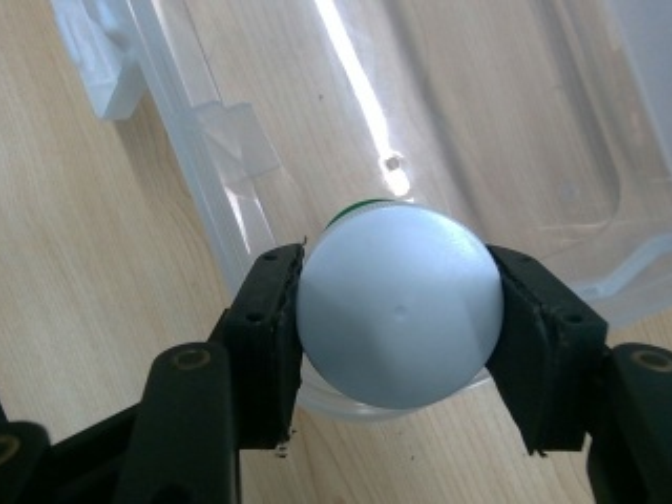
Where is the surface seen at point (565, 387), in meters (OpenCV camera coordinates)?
(0.036, 0.021, 0.071)

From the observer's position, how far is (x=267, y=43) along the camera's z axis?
0.736 feet

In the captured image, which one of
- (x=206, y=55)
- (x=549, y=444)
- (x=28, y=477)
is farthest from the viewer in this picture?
(x=206, y=55)

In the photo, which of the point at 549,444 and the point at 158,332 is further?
the point at 158,332

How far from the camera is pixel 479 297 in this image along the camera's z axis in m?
0.086

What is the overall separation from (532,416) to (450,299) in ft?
0.079

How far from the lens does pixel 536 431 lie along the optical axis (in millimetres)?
74

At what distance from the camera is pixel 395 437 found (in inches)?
8.93

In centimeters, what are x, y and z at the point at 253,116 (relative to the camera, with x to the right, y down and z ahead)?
(-4.0, -6.6, 22.4)

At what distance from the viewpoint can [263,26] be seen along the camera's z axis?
0.736ft

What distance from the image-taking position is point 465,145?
22.6cm

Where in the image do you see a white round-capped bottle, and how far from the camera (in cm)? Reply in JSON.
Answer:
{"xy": [397, 305], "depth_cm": 8.5}

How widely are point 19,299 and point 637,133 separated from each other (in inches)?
12.55

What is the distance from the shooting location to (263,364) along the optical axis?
73 millimetres

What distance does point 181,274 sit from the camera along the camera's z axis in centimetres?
22.5

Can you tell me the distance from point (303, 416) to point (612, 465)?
178 millimetres

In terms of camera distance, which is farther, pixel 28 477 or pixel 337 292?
pixel 337 292

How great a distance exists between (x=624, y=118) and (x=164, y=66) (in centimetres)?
21.9
